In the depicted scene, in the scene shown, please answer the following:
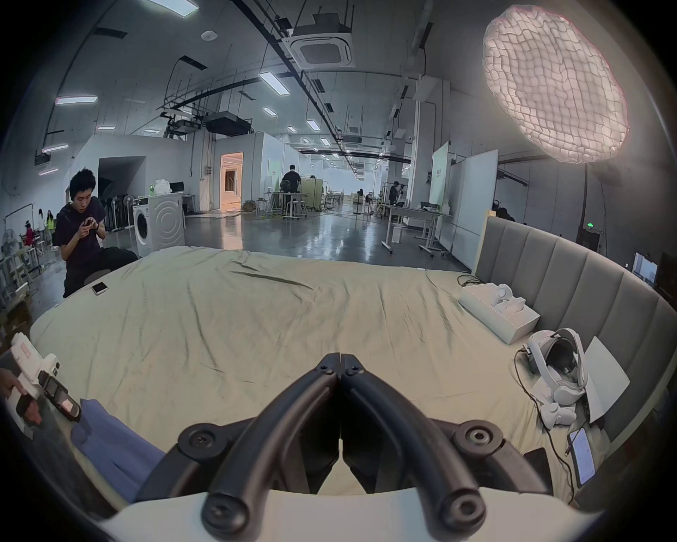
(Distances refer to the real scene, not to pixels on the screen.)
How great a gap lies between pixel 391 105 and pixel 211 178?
708.0 centimetres

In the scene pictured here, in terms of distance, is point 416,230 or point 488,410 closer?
point 488,410

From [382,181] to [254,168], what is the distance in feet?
14.847

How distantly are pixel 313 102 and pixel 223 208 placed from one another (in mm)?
4909

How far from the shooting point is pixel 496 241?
31.26 inches

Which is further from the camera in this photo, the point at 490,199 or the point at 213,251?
the point at 490,199

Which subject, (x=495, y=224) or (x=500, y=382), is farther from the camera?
(x=495, y=224)

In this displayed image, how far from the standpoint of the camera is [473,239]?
98.15 inches

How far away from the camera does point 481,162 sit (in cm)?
216.8

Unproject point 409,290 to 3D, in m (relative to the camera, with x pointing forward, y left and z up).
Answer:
(0.767, -0.284, -0.077)

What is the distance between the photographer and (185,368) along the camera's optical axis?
1.016 feet

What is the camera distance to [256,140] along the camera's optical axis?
18.975 ft

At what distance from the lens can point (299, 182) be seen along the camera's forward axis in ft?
19.677

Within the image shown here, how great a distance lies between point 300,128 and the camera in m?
6.328

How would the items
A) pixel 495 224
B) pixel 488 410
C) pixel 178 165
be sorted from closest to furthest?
pixel 488 410, pixel 495 224, pixel 178 165

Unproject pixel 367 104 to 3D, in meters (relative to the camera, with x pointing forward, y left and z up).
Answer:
(5.426, -1.045, 5.846)

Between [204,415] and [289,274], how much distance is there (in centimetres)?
62.0

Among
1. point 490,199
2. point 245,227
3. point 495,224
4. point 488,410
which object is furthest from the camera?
point 245,227

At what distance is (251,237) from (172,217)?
159.8cm

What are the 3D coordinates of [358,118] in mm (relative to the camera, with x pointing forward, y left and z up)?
(6054, -767, 5698)

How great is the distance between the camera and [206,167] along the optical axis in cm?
572.0

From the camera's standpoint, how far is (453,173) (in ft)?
10.624

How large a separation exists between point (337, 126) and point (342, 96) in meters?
1.341
